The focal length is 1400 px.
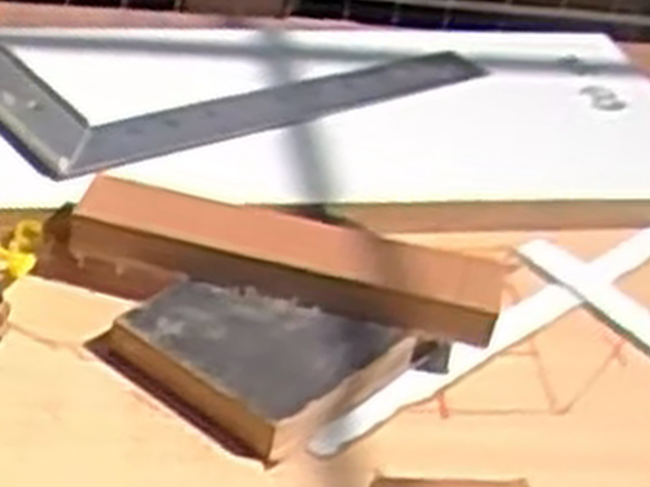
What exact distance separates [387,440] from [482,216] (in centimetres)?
19.1

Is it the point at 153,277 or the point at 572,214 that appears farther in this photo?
the point at 572,214

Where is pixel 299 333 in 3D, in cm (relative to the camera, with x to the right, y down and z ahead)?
(-1.2, 4.2, 65.4)

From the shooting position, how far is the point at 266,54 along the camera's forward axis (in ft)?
2.996

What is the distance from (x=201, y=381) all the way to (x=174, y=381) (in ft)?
0.050

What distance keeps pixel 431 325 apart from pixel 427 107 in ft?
0.791

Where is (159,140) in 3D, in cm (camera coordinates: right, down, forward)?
(-9.3, -5.8, 78.4)

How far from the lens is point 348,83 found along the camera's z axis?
88.4 centimetres

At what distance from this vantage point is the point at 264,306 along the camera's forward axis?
66.3cm

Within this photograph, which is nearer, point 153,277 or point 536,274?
point 153,277

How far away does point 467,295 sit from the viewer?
0.654 meters

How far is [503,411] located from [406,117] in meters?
0.256

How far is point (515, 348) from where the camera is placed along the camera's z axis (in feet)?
2.282

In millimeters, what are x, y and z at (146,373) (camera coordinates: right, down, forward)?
(-81, 59, 632)

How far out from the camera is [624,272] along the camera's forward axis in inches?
30.42

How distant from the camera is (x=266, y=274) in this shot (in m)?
0.666

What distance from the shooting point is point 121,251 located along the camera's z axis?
67.6 centimetres

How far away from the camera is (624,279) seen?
763mm

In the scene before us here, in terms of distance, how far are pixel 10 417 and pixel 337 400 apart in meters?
0.145
